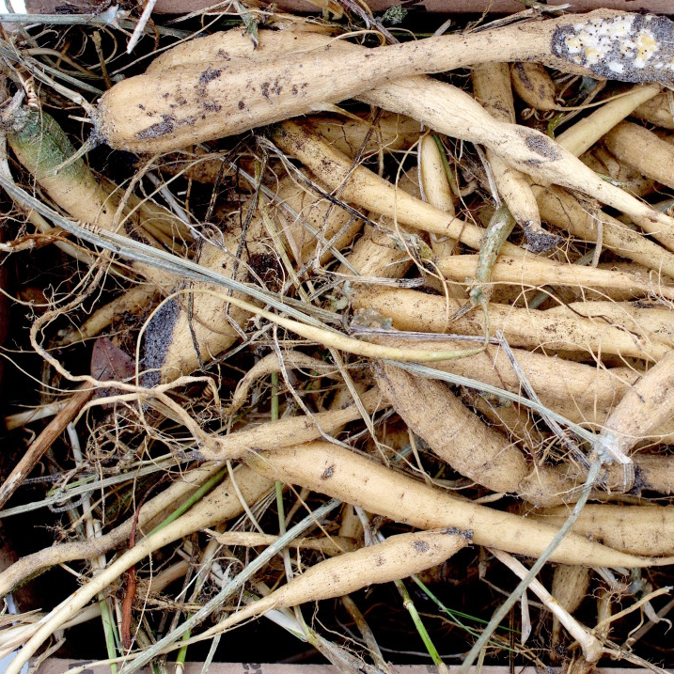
Prompt: 30 in — is the pale tan root at (303, 83) closer than that to the camera?
[1] Yes
[2] No
Response: 1

Prompt: 20 in — is the surface at (506, 477) closer than that to the camera?
[1] Yes
[2] No
Response: 1

Prompt: 8 in — is the surface at (23, 431) closer than that to the camera?
[1] Yes
[2] No
Response: 2

Prompt: 30 in — is the surface at (221, 526) closer than that to the camera?
[1] No
[2] Yes
Response: 2

Prompt: 6 in — is the surface at (194, 321) closer than that to the camera?
[1] No
[2] Yes
Response: 1

Prompt: The pale tan root at (303, 83) to the surface at (194, 321), how far?
[1] 2 in
[2] 4 in
Response: 2

Prompt: What is the true 3D distance from the surface at (506, 477) to the surface at (23, 431)?
[1] 30 in
[2] 59 in
[3] 15 in
[4] 8 in
Response: 4

